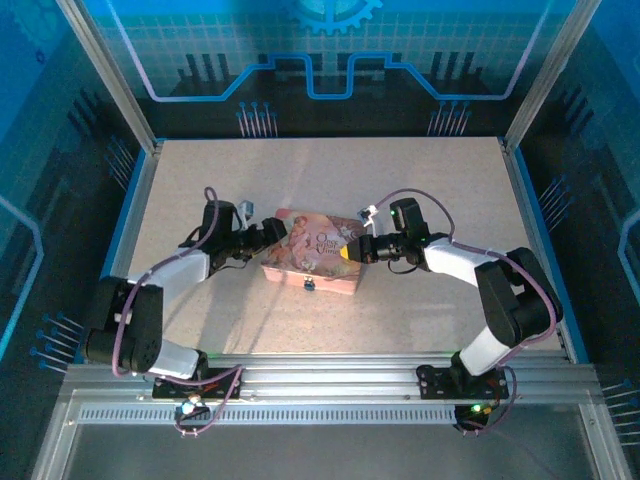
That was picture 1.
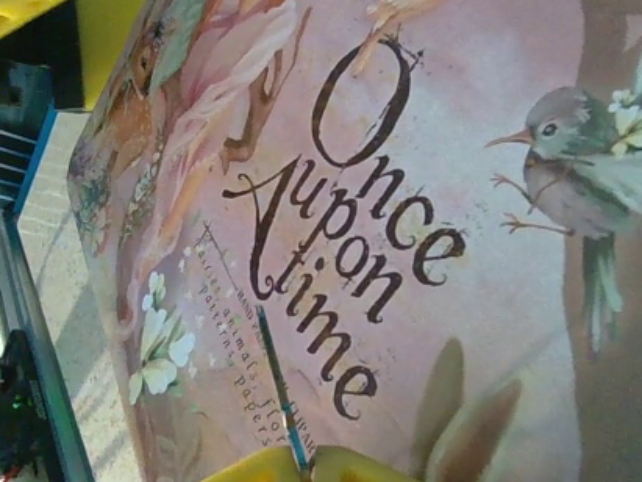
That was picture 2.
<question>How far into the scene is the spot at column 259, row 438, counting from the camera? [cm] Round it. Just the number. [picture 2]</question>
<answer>12</answer>
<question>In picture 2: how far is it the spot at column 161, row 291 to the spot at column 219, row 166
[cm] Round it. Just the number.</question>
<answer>4</answer>
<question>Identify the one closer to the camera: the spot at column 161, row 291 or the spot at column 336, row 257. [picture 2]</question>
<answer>spot at column 336, row 257</answer>
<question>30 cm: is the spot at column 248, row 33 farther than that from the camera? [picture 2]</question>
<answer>no</answer>
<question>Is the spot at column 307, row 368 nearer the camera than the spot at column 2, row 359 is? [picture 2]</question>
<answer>yes</answer>
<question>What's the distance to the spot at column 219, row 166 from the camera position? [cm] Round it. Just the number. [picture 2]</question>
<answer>16</answer>
